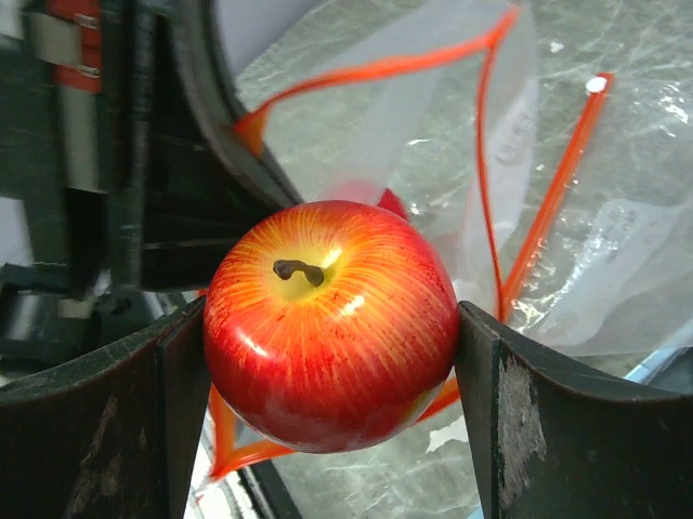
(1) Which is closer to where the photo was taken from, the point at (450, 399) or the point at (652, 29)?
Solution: point at (450, 399)
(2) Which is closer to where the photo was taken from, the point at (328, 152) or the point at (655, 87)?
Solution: point at (655, 87)
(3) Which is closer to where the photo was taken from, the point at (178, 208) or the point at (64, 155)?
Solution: point at (64, 155)
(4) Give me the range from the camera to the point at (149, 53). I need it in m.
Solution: 0.096
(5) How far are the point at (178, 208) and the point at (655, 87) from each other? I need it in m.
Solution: 0.387
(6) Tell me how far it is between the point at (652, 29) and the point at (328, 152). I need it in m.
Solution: 0.311
